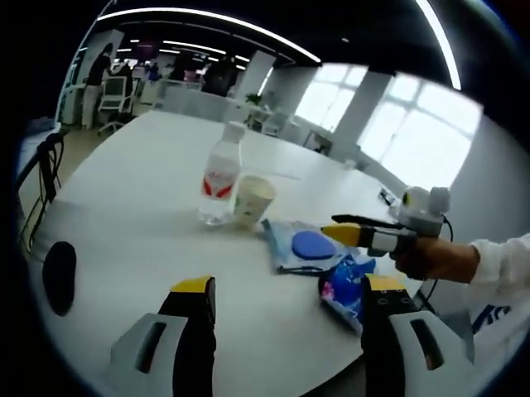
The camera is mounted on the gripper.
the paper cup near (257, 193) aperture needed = 6 centimetres.
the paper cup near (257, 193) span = 9 centimetres.
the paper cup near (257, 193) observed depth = 29 centimetres.
